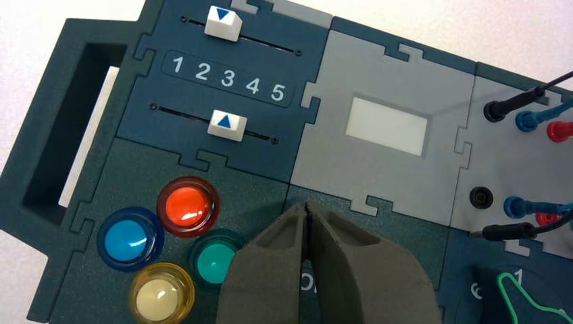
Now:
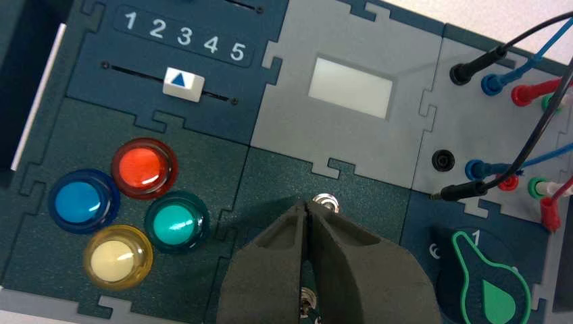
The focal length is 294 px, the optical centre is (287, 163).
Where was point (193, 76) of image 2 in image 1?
[238, 118]
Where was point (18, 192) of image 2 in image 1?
[69, 229]
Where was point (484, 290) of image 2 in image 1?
out of view
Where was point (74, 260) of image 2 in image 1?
[118, 298]
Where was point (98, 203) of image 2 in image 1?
[144, 241]
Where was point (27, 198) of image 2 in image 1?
[77, 236]
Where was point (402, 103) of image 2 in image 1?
[437, 140]
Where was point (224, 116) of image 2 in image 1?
[265, 155]
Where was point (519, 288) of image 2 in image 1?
out of view
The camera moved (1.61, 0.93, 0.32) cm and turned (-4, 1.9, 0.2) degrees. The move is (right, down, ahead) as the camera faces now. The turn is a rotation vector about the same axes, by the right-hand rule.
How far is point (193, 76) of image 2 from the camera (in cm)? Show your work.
Same point in image 1: (238, 118)
Lens distortion: small
With the camera's turn undone = (238, 118) rotated by (4, -1.9, -0.2) degrees = (227, 97)
Shift in x = 227 - 193 = 34 px
Pixels from centre = 227 - 287 = -60 px
Depth = (focal length · move right - pixels from centre · move ahead) / shift = (294 · 1.61 - (-60) · 0.32) / 34 = (473.34 - (-19.2)) / 34 = 492.54 / 34 = 14.5 cm
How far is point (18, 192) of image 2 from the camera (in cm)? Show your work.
Same point in image 1: (69, 229)
Lens distortion: small
With the camera's turn undone = (69, 229) rotated by (4, -1.9, -0.2) degrees = (57, 210)
Shift in x = 57 - 18 = 39 px
Pixels from centre = 57 - 287 = -230 px
Depth = (focal length · move right - pixels from centre · move ahead) / shift = (294 · 1.61 - (-230) · 0.32) / 39 = (473.34 - (-73.6)) / 39 = 546.94 / 39 = 14.0 cm
